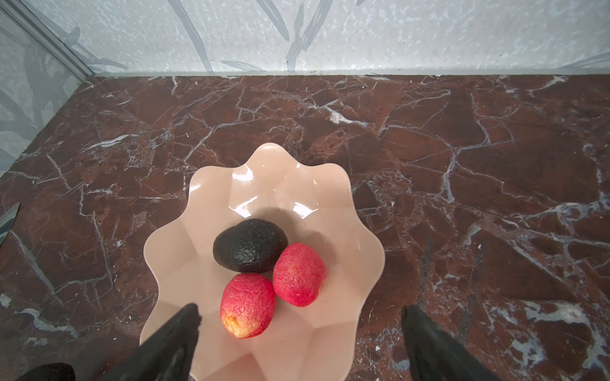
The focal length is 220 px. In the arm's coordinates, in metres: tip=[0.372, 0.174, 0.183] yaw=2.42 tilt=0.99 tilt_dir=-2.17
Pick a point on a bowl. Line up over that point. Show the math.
Bowl: at (318, 203)
Spot straight below the gripper: (321, 317)
Error right in the picture: about 0.005 m
Error up in the picture: about 0.119 m
Picture right, in the arm's axes = (cos(yaw), sin(yaw)) = (cos(2.42), sin(2.42)) = (-0.751, 0.661)
Picture up, in the arm's axes = (-sin(yaw), cos(yaw)) = (-0.661, -0.751)
Move = error right * picture right + error up * picture up = 0.005 * (-0.751, 0.661) + 0.119 * (-0.661, -0.751) = (-0.082, -0.086) m
Goal = tip + move = (0.372, 0.174) + (-0.082, -0.086) = (0.290, 0.088) m
Length of the move = sqrt((-0.082)^2 + (-0.086)^2) = 0.119 m
Lined up before moving (within 0.02 m)? 0.119 >= 0.02, so no
